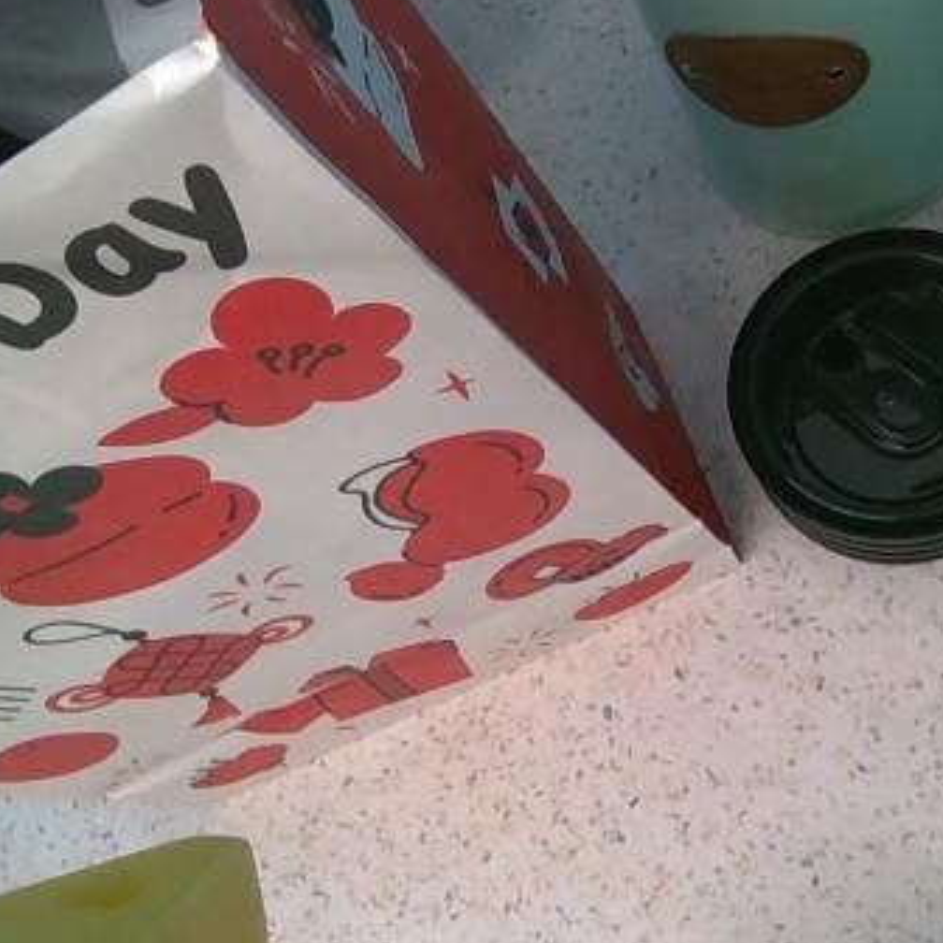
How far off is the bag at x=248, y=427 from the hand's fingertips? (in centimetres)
The bag at x=248, y=427 lies roughly 11.9 centimetres from the fingertips.

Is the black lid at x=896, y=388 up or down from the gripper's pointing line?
In the gripper's own frame, pointing straight at the black lid at x=896, y=388 requires the gripper to move down.

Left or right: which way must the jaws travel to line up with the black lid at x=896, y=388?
From the hand's current position, the black lid at x=896, y=388 is to the right.

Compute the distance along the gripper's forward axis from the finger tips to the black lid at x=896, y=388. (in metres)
Along where the gripper points, the separation between its tips and the black lid at x=896, y=388 is 0.226 metres.

